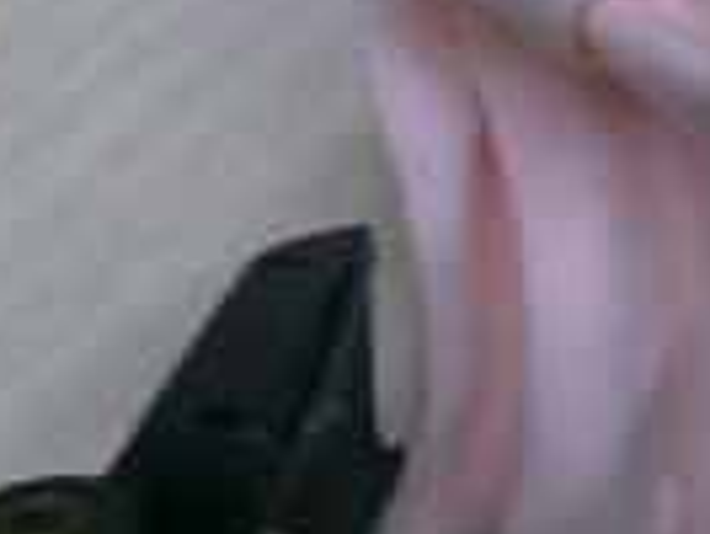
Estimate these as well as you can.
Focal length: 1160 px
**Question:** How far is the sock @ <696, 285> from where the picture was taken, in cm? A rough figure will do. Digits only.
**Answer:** 10

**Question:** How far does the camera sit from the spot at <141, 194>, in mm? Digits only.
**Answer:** 138

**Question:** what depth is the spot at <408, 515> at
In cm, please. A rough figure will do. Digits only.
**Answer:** 10

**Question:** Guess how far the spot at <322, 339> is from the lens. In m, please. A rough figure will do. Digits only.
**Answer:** 0.08

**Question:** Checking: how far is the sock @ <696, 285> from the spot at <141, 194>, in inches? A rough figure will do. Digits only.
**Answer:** 3

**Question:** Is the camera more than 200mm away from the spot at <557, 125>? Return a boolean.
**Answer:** False

